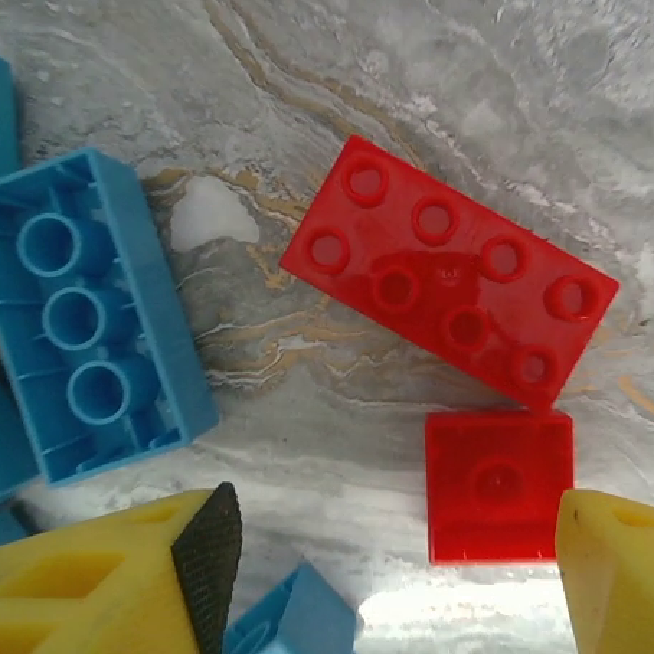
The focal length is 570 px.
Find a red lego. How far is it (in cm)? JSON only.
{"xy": [389, 242], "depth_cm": 11.5}
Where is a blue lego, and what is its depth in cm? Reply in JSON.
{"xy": [59, 239], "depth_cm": 12.1}
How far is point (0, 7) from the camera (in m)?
0.137
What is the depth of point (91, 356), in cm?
12.2
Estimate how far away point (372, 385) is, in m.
0.135
